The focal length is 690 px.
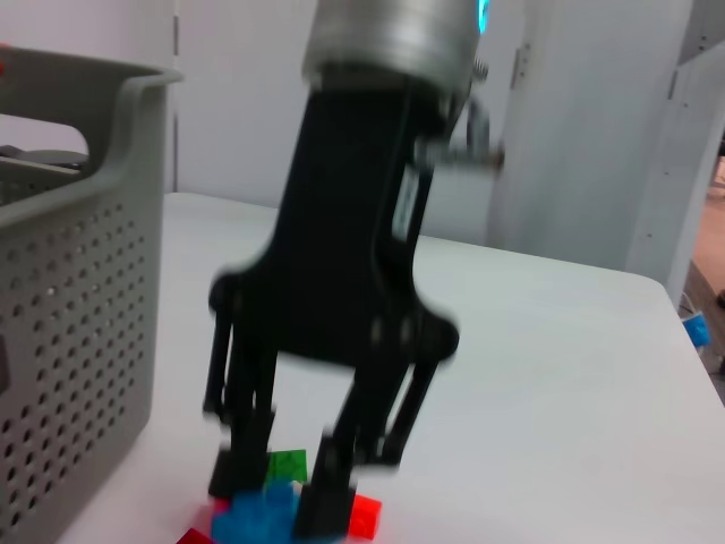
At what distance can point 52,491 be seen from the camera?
0.922 feet

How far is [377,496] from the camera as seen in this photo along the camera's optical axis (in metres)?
0.354

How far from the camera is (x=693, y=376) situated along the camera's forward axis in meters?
0.532

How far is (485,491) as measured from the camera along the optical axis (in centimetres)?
37.0

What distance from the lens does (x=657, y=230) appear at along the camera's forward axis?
1.603 metres

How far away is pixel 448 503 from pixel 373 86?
23.4cm

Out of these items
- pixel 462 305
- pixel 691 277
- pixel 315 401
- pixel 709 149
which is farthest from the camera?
pixel 691 277

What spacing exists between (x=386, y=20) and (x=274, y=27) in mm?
624

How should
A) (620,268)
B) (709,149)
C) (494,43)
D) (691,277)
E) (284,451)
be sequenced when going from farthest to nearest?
(691,277), (709,149), (620,268), (494,43), (284,451)

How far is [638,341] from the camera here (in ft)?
1.906

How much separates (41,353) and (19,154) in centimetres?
22.8

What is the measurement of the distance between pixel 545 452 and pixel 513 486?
4.4cm

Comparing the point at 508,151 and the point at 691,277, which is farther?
the point at 691,277

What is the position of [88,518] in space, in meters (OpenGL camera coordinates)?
(-0.121, -0.110, -0.316)

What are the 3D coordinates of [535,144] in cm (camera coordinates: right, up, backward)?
(21.0, 15.5, -81.2)

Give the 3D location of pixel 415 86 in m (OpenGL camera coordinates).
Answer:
(0.017, 0.056, -0.203)

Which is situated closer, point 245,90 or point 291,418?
point 291,418

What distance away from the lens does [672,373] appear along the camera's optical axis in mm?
533

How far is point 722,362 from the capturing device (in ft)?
7.338

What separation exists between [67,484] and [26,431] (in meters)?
0.046

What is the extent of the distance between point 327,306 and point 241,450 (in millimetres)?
68

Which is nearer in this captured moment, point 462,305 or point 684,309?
point 462,305

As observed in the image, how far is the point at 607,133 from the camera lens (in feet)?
2.676
